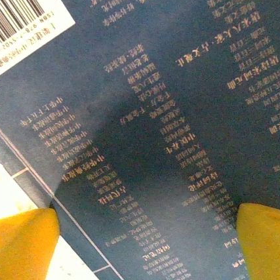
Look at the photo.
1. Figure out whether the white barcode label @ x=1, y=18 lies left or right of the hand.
left
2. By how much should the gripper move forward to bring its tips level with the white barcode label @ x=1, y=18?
0.011 m
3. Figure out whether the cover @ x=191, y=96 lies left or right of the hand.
right
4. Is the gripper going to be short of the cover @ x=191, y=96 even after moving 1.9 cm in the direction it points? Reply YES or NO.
NO
